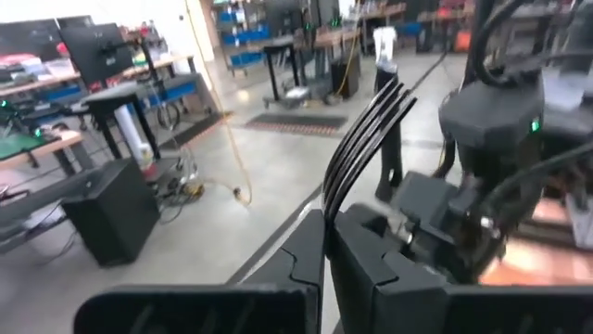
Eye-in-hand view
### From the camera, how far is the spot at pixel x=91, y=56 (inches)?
96.7in.

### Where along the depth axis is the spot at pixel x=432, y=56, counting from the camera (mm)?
Close to 5975mm.

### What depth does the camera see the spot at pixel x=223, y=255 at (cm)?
It's about 205.6cm away.

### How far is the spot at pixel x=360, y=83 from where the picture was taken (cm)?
About 519.0cm from the camera.

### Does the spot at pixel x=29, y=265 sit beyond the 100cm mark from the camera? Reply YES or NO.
YES

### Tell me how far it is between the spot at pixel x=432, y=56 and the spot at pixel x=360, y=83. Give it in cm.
They're about 194.1cm apart.

